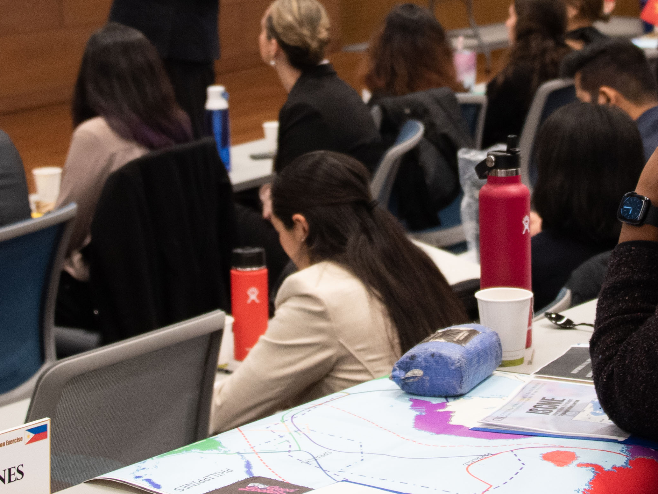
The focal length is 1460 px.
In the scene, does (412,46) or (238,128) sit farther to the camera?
(238,128)

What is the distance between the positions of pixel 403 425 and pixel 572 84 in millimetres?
2959

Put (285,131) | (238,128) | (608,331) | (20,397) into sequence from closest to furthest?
(608,331) < (20,397) < (285,131) < (238,128)

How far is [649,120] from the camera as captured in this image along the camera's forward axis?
3908 millimetres

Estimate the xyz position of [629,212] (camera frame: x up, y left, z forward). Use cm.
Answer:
(4, -37, 179)

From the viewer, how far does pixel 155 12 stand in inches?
252

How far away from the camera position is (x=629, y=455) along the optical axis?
1.73 m

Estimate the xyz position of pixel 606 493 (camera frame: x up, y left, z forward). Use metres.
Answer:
(-0.27, -0.31, 1.64)

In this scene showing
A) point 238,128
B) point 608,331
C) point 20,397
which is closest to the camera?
point 608,331

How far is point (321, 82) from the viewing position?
4228 millimetres

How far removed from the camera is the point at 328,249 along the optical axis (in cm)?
253

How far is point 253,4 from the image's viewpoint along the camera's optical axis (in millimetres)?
9890

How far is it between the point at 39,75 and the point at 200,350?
265 inches

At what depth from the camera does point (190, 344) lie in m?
2.22

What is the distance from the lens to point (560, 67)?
463cm

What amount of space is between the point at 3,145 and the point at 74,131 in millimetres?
437

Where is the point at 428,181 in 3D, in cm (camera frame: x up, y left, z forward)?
(19, -29, 429)

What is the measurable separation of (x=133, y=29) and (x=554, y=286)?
149cm

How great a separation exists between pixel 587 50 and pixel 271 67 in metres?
6.26

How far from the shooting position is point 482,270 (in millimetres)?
2259

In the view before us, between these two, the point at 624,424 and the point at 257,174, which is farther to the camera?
the point at 257,174

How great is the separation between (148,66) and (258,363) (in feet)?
5.41

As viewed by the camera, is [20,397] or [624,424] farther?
[20,397]
